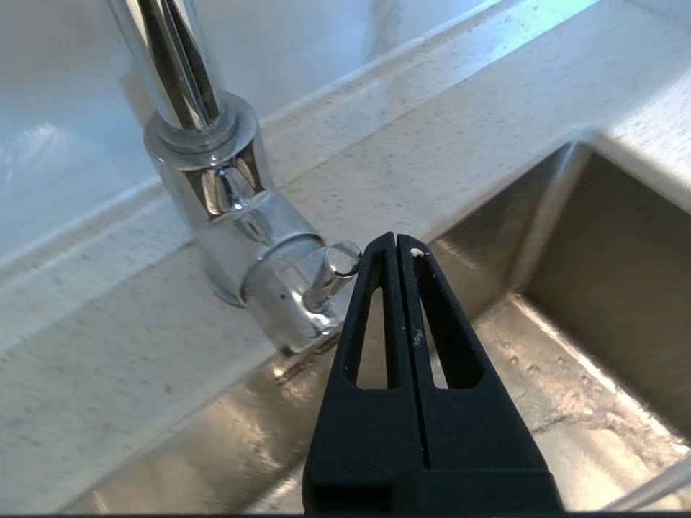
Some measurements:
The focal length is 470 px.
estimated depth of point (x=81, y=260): 25cm
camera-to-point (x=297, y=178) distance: 30cm
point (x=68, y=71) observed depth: 19cm
